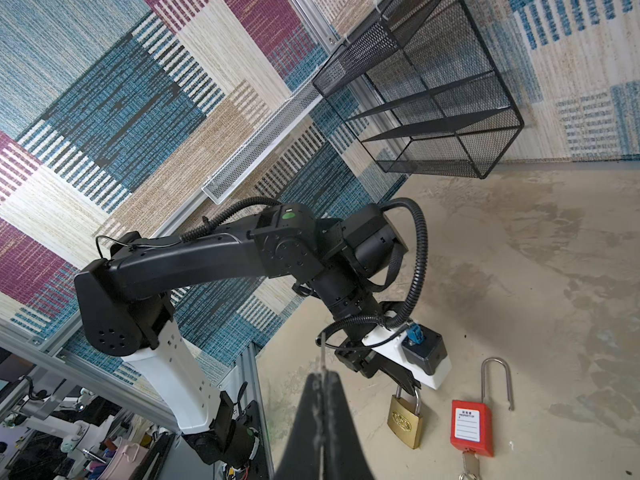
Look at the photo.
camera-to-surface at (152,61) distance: 0.620 m.
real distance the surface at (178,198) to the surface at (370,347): 0.611 m.
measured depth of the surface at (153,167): 0.665 m.
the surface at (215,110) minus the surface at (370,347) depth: 0.371 m.
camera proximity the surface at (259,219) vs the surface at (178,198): The surface at (259,219).
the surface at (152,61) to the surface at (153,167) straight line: 0.224 m.
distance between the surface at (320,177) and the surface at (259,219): 0.516 m.
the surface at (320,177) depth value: 0.814 m.
